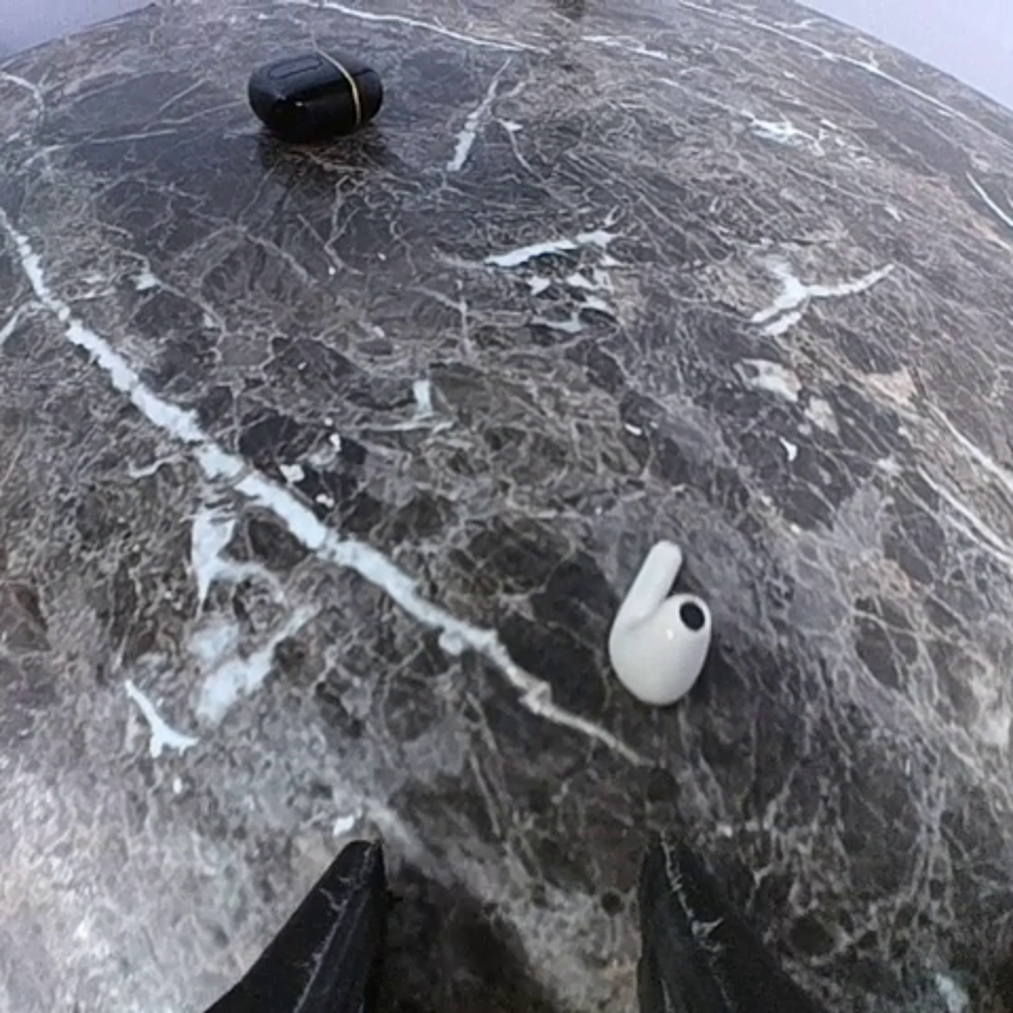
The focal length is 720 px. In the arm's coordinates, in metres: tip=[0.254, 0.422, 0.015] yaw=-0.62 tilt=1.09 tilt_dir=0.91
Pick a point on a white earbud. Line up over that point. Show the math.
White earbud: pixel (661, 634)
Where the gripper would land: (511, 880)
Error right in the picture ≈ 0.022 m
Error up in the picture ≈ 0.036 m
Picture right, in the arm's axes = (cos(yaw), sin(yaw)) = (cos(-0.62), sin(-0.62)) = (0.814, -0.581)
Picture up, in the arm's axes = (-sin(yaw), cos(yaw)) = (0.581, 0.814)
Move = error right × picture right + error up × picture up = 0.022 × (0.814, -0.581) + 0.036 × (0.581, 0.814) = (0.039, 0.017) m
Goal = tip + move = (0.254, 0.422) + (0.039, 0.017) = (0.293, 0.439) m
Length of the move = √(0.039² + 0.017²) = 0.043 m
Lined up before moving (within 0.02 m)? 0.043 ≥ 0.02, so no
